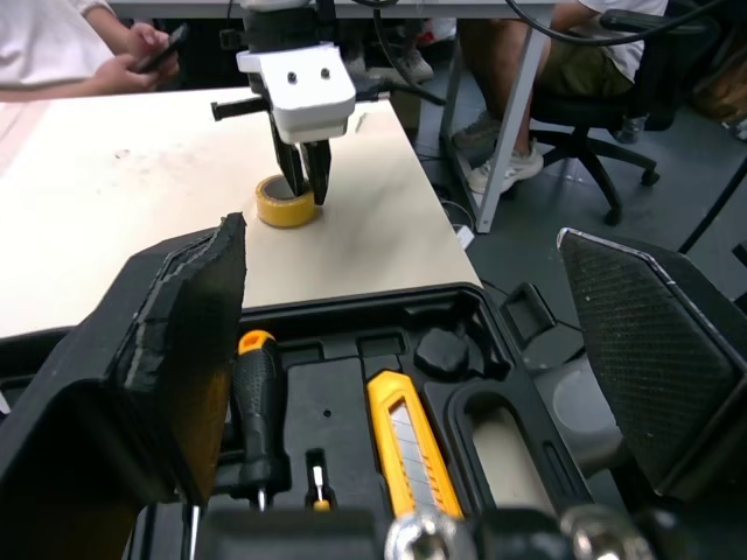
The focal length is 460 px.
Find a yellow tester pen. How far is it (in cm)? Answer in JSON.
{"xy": [413, 467], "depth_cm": 21.5}
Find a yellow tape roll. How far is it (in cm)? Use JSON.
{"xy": [281, 209], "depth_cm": 36.8}
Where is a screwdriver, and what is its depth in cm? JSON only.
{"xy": [260, 382], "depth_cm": 24.0}
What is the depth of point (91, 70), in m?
0.802
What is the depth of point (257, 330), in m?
0.263
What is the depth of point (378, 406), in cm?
23.8
